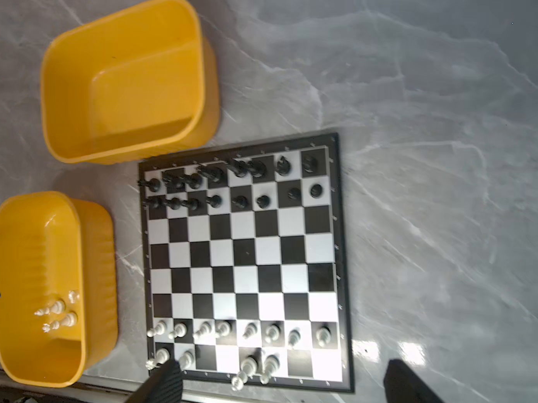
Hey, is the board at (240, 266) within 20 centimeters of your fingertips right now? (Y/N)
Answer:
N.
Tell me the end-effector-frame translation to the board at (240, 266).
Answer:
Left: 5.0 centimeters; down: 10.7 centimeters; forward: 21.4 centimeters.
